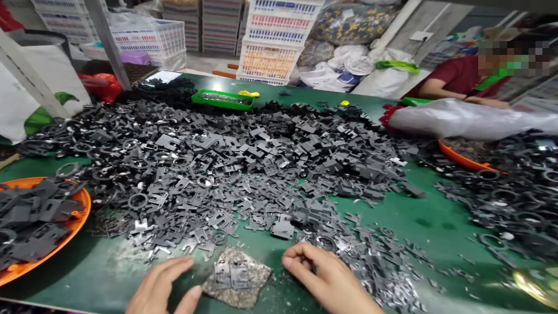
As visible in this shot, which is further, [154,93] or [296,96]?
[296,96]

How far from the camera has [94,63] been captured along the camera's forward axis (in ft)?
2.70

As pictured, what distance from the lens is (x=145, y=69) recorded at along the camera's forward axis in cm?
84.1

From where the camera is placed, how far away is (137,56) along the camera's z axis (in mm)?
1619

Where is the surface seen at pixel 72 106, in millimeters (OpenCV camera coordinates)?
(-617, -199, 393)

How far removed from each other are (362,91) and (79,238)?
2.61 metres

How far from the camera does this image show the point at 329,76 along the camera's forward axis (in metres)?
2.22

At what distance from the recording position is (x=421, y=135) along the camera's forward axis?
2.705 ft

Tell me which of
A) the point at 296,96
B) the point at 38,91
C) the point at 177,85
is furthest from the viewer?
the point at 296,96

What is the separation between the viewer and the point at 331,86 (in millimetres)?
2303

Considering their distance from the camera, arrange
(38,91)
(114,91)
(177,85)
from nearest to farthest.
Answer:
(38,91) → (114,91) → (177,85)

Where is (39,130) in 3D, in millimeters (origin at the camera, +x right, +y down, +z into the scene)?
(-633, -91, 328)

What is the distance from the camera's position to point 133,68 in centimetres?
81.9

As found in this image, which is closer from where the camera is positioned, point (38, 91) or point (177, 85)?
point (38, 91)

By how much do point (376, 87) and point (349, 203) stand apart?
6.919 feet

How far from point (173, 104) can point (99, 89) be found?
0.27 metres

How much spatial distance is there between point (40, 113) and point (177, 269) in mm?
598

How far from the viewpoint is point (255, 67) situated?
186.9 centimetres

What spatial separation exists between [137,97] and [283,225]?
0.72 m

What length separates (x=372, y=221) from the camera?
49.3 cm

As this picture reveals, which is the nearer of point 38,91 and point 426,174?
point 38,91

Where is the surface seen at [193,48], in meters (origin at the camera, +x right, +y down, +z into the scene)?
(-1.867, -3.231, 3.517)

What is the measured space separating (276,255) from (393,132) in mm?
748
